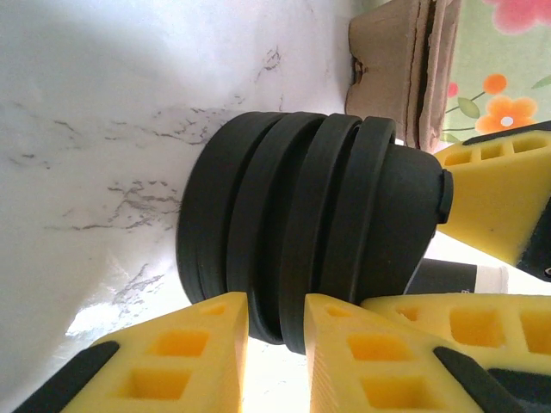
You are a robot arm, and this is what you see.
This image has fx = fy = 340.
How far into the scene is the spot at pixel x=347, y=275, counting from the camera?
It's about 0.087 m away.
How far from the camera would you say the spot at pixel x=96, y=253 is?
Looks like 0.085 m.
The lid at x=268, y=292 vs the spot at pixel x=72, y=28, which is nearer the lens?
The nearer one is the spot at pixel x=72, y=28.
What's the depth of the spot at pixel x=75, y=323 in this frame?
Depth: 0.083 m.
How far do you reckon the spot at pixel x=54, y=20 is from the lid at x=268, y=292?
About 0.085 m.
